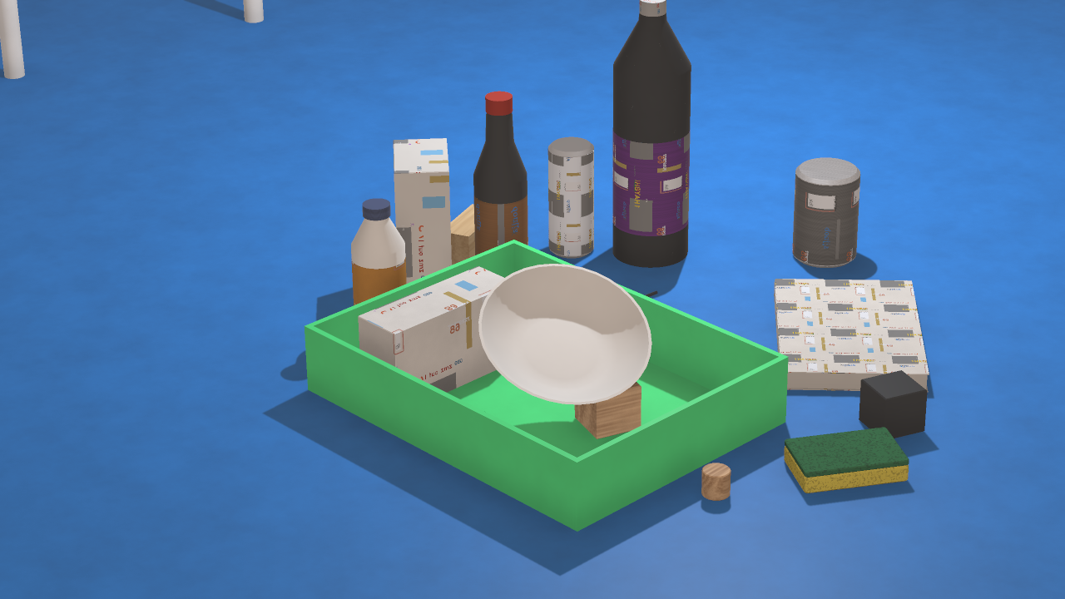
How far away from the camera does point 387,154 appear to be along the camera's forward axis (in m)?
3.149

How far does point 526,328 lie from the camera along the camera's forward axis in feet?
8.197

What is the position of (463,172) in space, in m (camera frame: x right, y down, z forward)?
(-0.087, -0.160, 3.093)

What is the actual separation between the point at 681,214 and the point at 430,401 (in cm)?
52.2

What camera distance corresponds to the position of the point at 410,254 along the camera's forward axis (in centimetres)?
271.4

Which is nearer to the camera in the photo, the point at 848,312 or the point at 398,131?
the point at 848,312

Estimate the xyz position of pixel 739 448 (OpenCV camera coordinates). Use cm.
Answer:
(20.7, 14.9, 245.7)

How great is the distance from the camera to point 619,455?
2.328 meters

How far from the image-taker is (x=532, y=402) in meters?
2.543

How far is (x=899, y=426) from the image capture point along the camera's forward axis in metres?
2.467

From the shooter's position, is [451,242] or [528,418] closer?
[528,418]

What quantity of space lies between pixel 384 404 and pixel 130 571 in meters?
0.343

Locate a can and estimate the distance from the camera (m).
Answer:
(826,212), 2.796 m

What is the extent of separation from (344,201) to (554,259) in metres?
0.425

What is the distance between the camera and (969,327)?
105.98 inches

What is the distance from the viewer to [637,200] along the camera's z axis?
9.198ft

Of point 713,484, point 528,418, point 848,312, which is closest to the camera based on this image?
point 713,484

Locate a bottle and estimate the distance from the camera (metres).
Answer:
(499, 180), 2.711 metres

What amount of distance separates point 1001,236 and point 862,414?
0.499m
